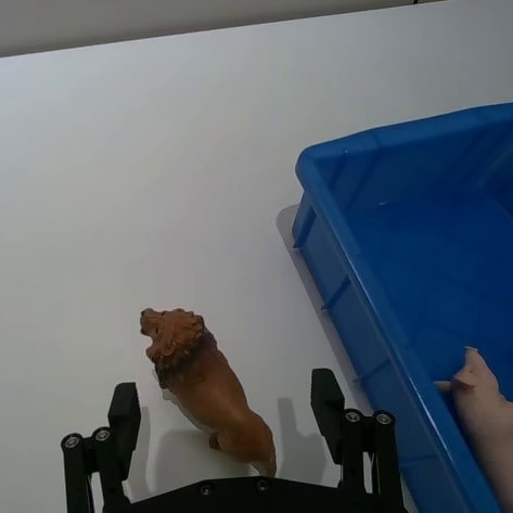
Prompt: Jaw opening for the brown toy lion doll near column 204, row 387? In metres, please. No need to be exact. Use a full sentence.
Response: The brown toy lion doll near column 204, row 387 measures 0.03 m across.

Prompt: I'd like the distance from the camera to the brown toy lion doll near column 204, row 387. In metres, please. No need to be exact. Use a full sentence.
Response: The estimated depth of the brown toy lion doll near column 204, row 387 from the camera is 0.19 m.

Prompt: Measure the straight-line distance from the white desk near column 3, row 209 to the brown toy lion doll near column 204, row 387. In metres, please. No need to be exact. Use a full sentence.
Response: The direct distance between the white desk near column 3, row 209 and the brown toy lion doll near column 204, row 387 works out to 0.20 m.

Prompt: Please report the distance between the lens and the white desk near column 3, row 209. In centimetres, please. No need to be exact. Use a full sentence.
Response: Looking through the camera, the white desk near column 3, row 209 is about 30 cm away.

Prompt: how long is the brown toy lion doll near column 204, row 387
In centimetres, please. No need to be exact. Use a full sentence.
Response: End to end, the brown toy lion doll near column 204, row 387 spans about 8 cm.

